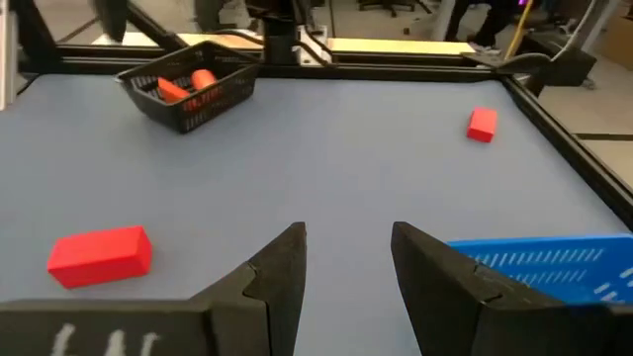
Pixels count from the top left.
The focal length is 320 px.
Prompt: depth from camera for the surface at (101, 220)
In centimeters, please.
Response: 29.0 centimetres

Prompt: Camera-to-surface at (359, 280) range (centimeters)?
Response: 25.8 centimetres

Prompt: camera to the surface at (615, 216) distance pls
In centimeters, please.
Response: 31.8 centimetres

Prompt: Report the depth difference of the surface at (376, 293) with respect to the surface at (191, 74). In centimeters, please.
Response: -21.3 centimetres

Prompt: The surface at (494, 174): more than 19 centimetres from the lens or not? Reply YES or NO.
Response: YES

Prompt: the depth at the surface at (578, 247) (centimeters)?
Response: 23.0 centimetres

